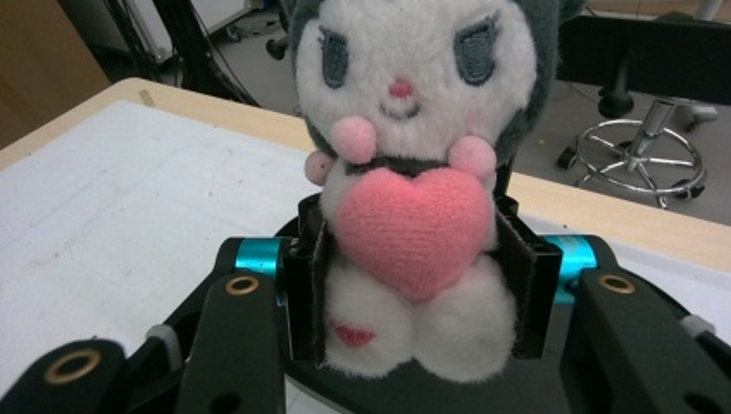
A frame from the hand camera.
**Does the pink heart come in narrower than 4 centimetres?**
yes

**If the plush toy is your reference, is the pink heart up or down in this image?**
down

